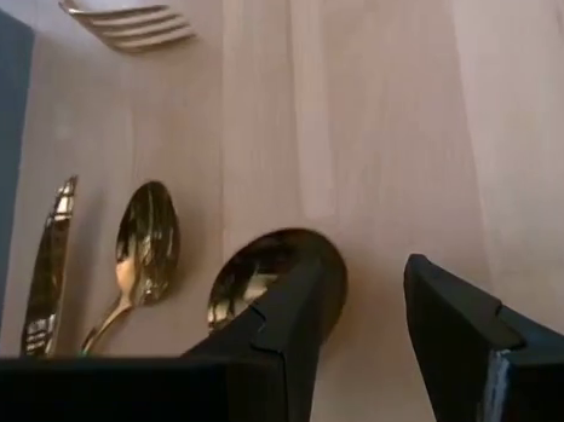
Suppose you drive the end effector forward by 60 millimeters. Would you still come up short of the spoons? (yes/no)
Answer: No
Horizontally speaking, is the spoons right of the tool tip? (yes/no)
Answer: No
